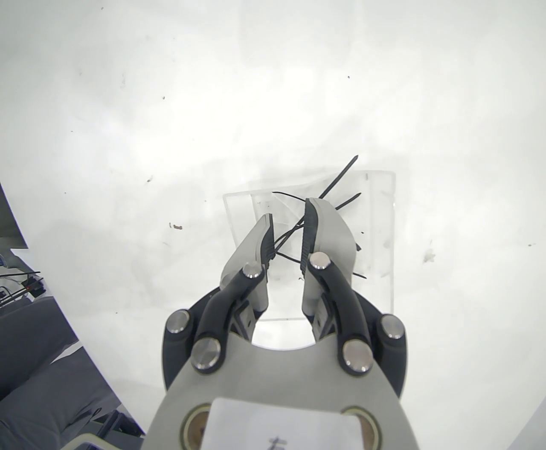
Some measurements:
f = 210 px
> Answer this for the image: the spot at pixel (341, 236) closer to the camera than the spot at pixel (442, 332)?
yes
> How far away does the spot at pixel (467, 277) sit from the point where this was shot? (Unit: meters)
0.152 meters
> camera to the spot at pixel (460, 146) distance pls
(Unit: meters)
0.124 meters
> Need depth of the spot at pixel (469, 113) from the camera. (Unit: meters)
0.117 meters
